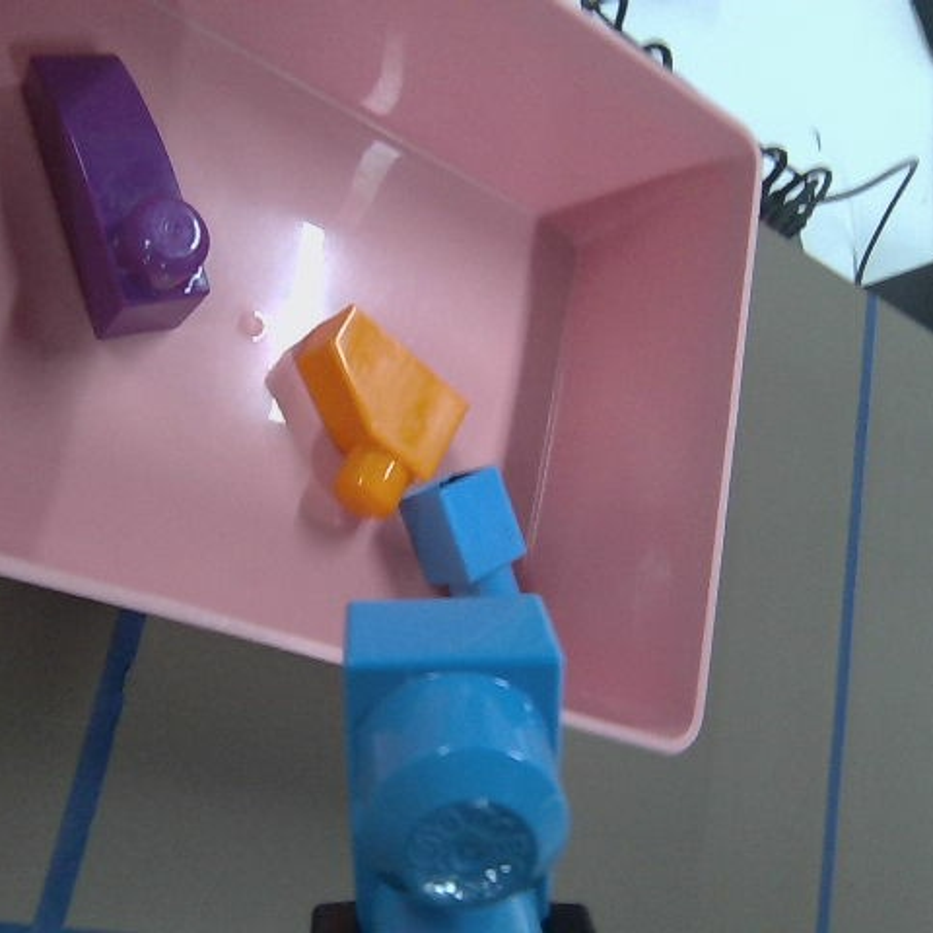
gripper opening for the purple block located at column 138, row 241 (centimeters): 4.3
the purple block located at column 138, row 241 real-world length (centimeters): 9.7
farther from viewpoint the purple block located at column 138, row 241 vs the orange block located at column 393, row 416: orange block
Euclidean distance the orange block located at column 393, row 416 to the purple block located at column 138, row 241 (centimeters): 11.3
